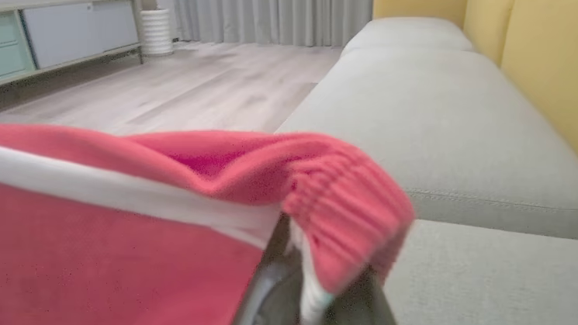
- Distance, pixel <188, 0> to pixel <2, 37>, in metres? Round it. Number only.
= 2.2
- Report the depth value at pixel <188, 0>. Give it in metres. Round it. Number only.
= 3.8
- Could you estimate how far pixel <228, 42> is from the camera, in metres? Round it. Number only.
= 3.9
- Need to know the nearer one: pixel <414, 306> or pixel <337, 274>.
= pixel <337, 274>
